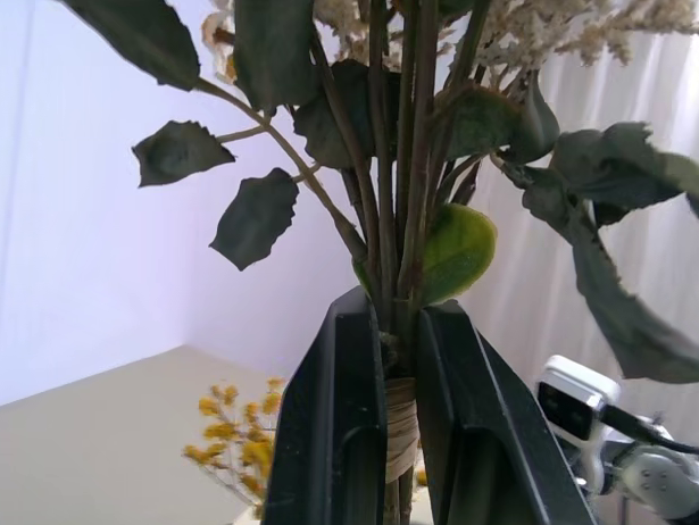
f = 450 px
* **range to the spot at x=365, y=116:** 88 mm
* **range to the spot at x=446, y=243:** 92 mm
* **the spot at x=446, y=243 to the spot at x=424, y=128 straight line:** 23 mm
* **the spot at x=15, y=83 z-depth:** 545 mm
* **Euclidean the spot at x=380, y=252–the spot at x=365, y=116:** 27 mm
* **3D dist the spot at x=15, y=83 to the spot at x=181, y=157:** 606 mm
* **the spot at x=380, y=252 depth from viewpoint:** 92 mm
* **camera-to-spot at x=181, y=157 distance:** 107 mm
